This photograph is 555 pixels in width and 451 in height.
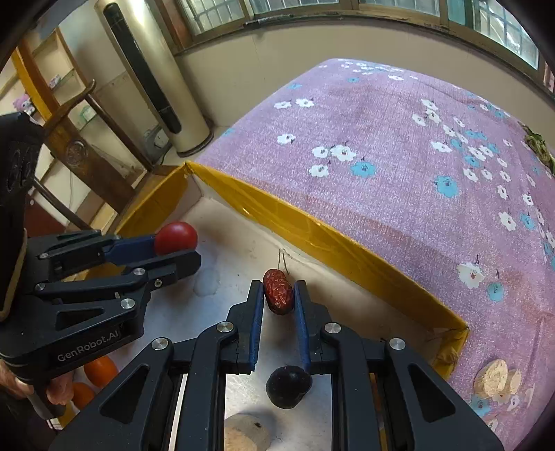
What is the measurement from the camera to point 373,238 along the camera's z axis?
14.4 centimetres

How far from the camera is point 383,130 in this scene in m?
0.200

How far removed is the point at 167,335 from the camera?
0.133 meters

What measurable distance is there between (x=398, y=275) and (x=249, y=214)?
4.26 inches

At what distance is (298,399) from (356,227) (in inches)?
4.85

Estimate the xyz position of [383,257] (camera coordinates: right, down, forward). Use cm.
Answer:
(7.5, 1.8, 13.6)

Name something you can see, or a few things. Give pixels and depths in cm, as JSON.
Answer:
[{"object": "dark plum", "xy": [287, 385], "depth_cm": 9.0}, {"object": "wrinkled red date", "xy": [277, 291], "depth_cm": 11.3}]

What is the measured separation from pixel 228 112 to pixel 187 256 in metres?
1.802

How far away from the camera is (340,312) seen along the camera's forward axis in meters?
0.121

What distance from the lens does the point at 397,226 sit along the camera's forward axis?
0.469 feet

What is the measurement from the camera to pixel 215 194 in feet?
0.567

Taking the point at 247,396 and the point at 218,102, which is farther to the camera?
the point at 218,102

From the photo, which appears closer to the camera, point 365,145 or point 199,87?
point 365,145

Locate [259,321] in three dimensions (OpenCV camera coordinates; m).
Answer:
(-0.007, 0.040, 0.090)

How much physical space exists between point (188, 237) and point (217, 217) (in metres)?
0.043

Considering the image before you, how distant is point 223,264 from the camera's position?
154 millimetres

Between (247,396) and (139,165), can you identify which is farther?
(139,165)

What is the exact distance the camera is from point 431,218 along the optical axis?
139 millimetres
